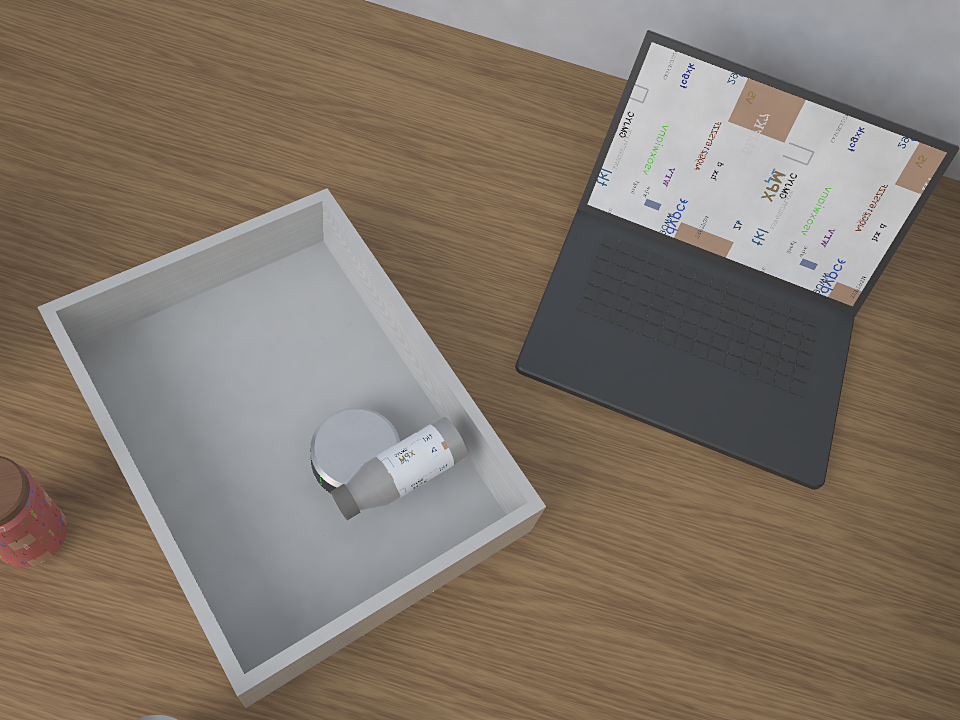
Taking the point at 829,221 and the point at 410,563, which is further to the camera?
the point at 829,221

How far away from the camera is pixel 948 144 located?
926 mm

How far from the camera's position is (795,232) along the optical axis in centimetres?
100.5

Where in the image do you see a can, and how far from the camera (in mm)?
(348, 444), 849 mm

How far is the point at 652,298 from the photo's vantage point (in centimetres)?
100.8

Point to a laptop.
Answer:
(728, 256)

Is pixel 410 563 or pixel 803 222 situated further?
pixel 803 222

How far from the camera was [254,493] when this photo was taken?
850 mm

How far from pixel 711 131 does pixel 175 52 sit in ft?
2.104

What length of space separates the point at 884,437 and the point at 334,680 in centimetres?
63.0

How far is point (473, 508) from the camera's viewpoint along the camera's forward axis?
2.867 ft

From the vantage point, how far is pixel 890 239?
3.232 ft

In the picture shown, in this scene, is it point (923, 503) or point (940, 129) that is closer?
point (923, 503)

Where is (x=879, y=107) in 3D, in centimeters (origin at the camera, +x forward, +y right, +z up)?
(111.3, 49.3, 31.2)

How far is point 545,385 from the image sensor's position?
0.951 metres

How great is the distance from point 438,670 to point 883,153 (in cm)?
68.8

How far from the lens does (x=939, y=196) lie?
1.160 metres

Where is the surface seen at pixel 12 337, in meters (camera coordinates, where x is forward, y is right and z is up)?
(0.892, -0.462, 0.022)

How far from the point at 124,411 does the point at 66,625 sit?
0.202m
